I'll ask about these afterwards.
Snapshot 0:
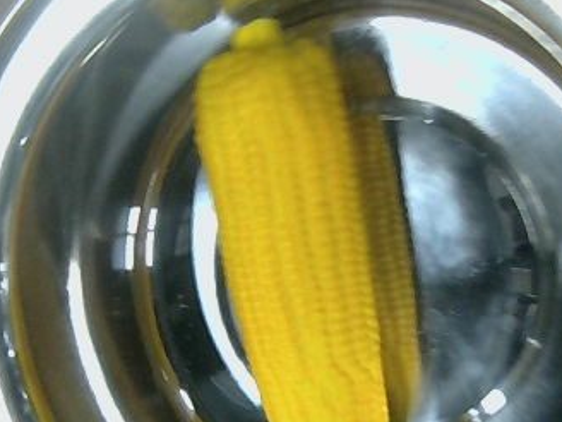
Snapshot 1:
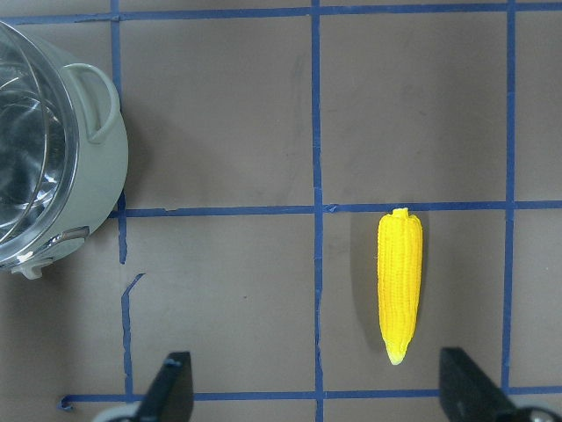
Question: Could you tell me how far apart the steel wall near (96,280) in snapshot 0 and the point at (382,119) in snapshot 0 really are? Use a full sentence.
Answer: Between the steel wall near (96,280) in snapshot 0 and the point at (382,119) in snapshot 0, the distance is 0.123 metres.

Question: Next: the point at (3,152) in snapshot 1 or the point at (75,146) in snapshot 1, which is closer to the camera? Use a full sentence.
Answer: Of the point at (3,152) in snapshot 1 and the point at (75,146) in snapshot 1, the shallower in depth is the point at (75,146) in snapshot 1.

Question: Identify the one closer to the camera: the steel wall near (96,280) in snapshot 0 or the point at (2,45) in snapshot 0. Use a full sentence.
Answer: In the comparison between the steel wall near (96,280) in snapshot 0 and the point at (2,45) in snapshot 0, the closer to the camera is the point at (2,45) in snapshot 0.

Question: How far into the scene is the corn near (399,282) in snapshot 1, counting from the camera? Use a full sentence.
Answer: Seen from the camera, the corn near (399,282) in snapshot 1 lies at a depth of 0.464 metres.

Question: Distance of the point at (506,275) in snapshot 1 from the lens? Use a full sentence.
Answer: The distance between the lens and the point at (506,275) in snapshot 1 is 0.505 metres.

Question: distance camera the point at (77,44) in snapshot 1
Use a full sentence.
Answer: The z-distance from the camera to the point at (77,44) in snapshot 1 is 0.488 metres.

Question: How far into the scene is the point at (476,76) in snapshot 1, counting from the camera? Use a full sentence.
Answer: The range from the camera to the point at (476,76) in snapshot 1 is 0.488 metres.

